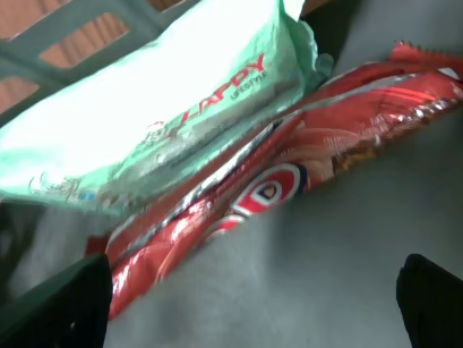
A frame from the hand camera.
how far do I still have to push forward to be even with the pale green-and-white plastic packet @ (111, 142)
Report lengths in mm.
approximately 30 mm

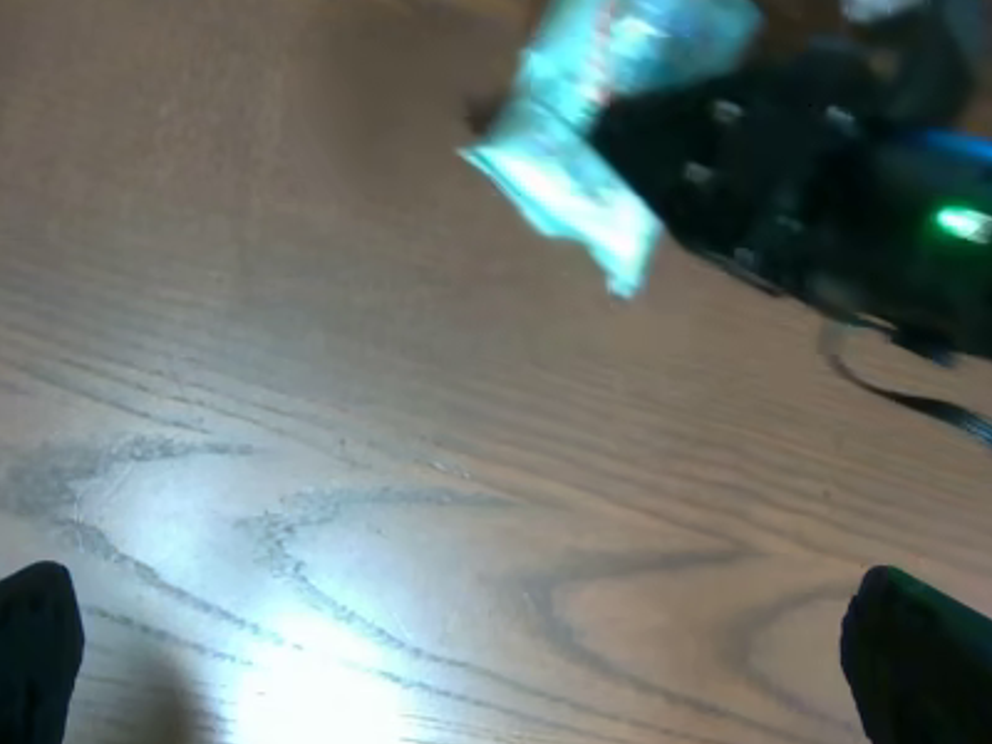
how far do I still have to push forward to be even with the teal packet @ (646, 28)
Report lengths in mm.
approximately 233 mm

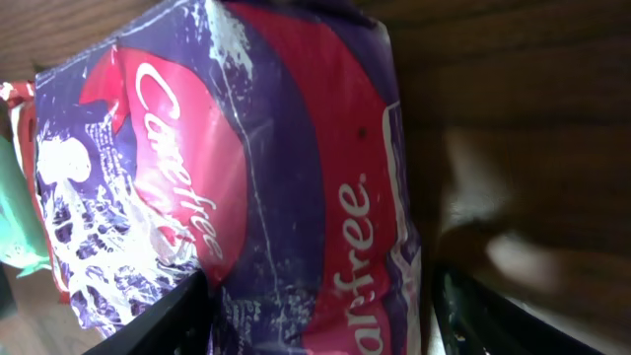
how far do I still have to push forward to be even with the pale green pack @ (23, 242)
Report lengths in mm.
approximately 127 mm

